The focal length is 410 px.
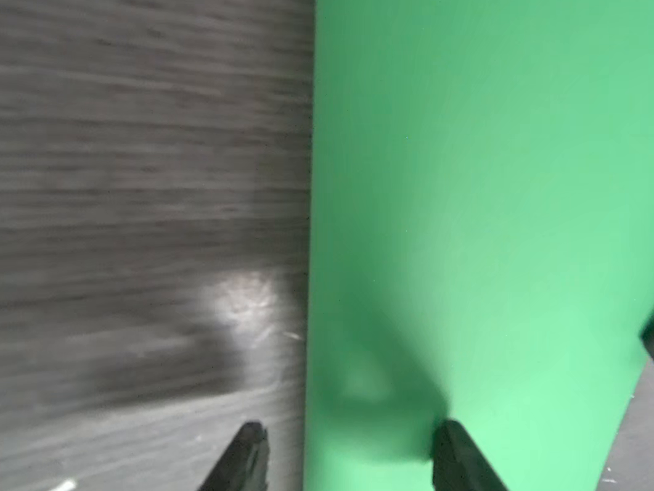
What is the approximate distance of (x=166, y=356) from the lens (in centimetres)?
9.7

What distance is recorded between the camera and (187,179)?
0.080m

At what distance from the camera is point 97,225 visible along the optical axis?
0.078 metres

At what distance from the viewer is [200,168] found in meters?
0.080

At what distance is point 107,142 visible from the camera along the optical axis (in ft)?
0.236

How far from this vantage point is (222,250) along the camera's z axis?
90mm

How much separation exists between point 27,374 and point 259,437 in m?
0.048

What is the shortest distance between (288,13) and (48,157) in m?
0.047

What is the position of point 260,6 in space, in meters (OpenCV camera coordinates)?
(-0.011, -0.039, 0.070)

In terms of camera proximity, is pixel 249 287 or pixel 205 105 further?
pixel 249 287

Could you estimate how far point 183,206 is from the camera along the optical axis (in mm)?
82

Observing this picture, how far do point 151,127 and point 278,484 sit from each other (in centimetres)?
10.6

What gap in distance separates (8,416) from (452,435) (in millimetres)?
91

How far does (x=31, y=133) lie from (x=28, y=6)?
0.018 meters

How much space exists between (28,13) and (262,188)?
45mm

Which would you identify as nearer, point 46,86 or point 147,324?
point 46,86

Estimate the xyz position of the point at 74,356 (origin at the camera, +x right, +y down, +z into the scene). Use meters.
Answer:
(-0.051, 0.021, 0.089)

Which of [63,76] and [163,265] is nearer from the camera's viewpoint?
[63,76]

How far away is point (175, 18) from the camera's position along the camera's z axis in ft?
0.219

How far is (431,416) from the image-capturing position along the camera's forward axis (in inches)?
4.14

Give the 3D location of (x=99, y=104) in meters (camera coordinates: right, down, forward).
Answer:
(-0.038, -0.022, 0.069)
